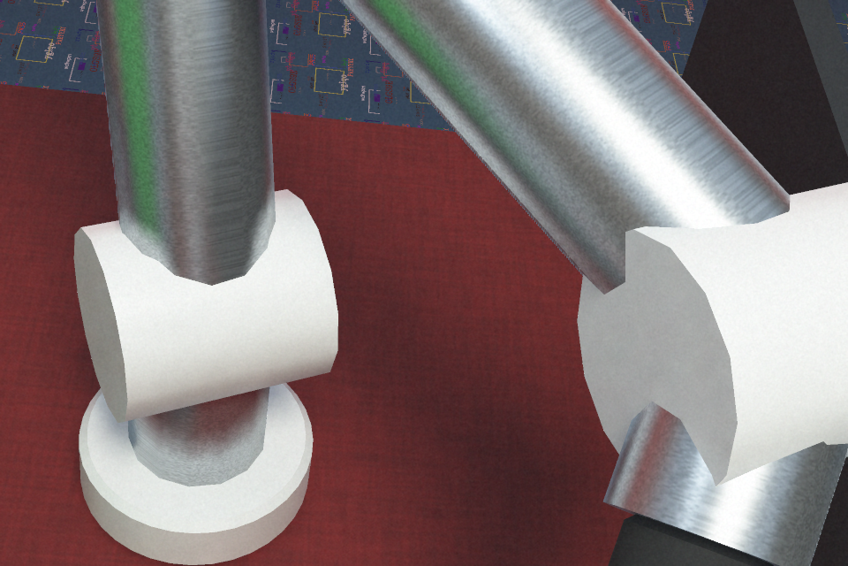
(1) I'd like the distance from the camera to the spot at <271, 389>. (in meters) Answer in JSON.
Solution: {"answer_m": 0.723}
(2) Depth of the spot at <279, 185> from the viewer (meters)? Answer in JSON.
Solution: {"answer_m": 0.886}
(3) Tell me which of the spot at <101, 307> and the spot at <493, 391> is more distant from the lens. Answer in JSON.
Solution: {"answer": "spot at <493, 391>"}
(4) So how far away from us is the spot at <194, 452> in this picture (meters)? Answer in JSON.
Solution: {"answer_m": 0.655}
(5) Distance of the spot at <693, 479> from camera < 1 m? Answer in JSON.
Solution: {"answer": true}
(6) From the camera, how far is the spot at <80, 257> (meters)? Answer in JSON.
Solution: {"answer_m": 0.623}
